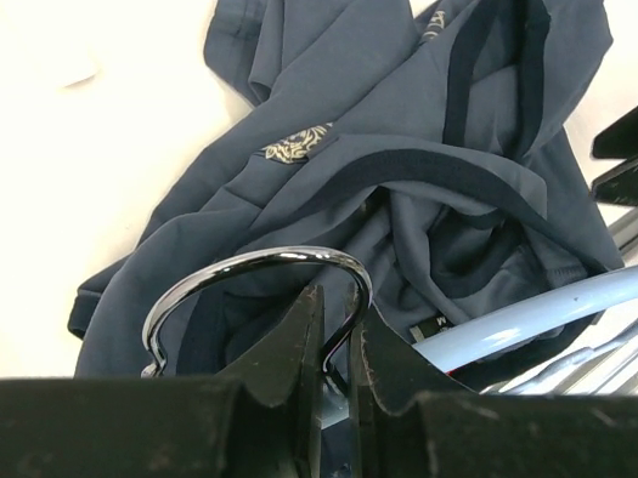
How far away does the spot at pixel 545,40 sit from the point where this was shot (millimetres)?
From where the picture was taken, the spot at pixel 545,40 is about 277 mm away.

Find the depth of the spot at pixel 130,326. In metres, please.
The spot at pixel 130,326 is at a depth of 0.209 m.

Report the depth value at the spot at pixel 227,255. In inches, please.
From the lens, the spot at pixel 227,255 is about 9.8 in away.

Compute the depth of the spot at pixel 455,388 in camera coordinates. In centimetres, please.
Looking through the camera, the spot at pixel 455,388 is about 7.4 cm away.

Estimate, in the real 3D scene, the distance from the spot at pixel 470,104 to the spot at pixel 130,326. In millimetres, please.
The spot at pixel 130,326 lies at a distance from the spot at pixel 470,104 of about 211 mm.

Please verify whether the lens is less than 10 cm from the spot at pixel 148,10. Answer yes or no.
No

